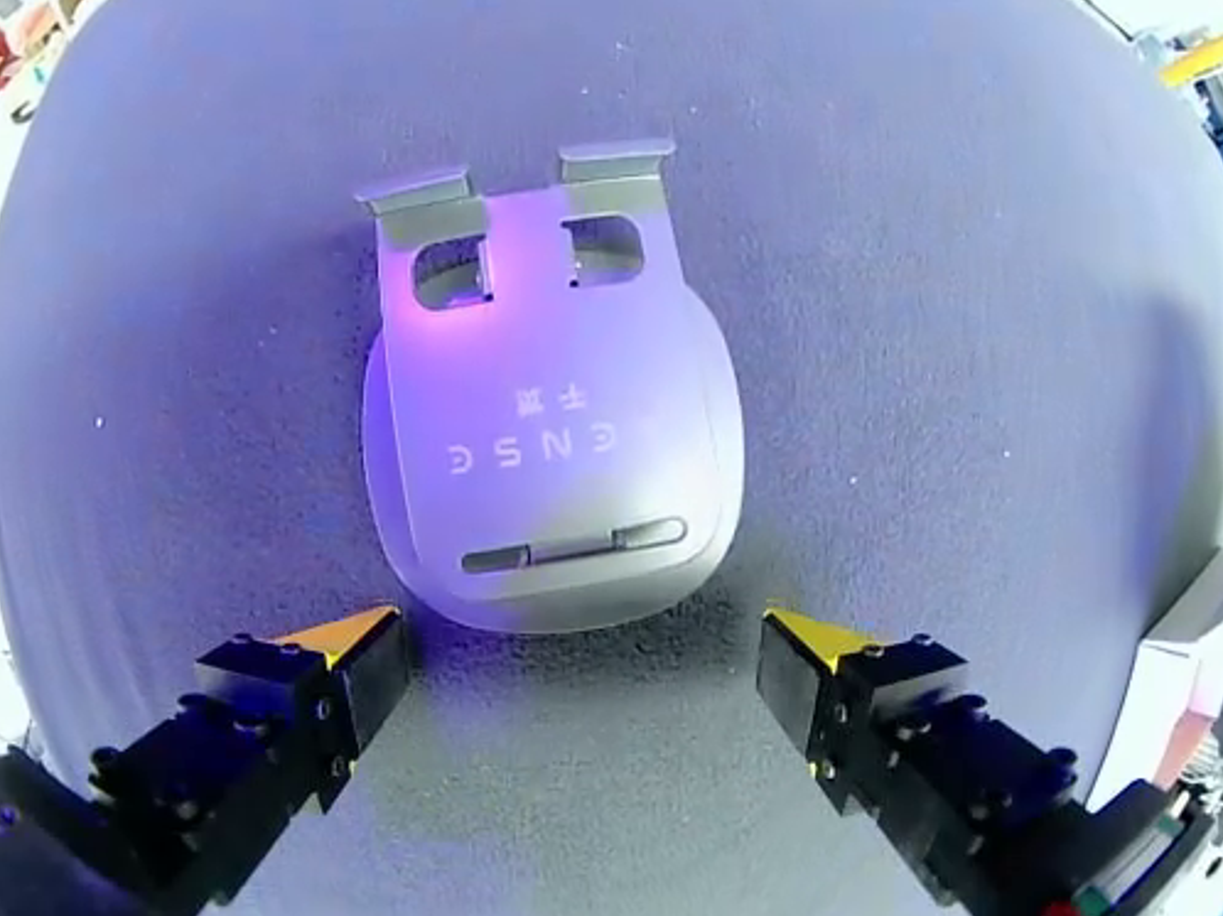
1. need width of the silver metal phone stand
Use cm. Just the number.
8.3
2. What is the depth value of the silver metal phone stand? Use cm. Just the number.
9.2
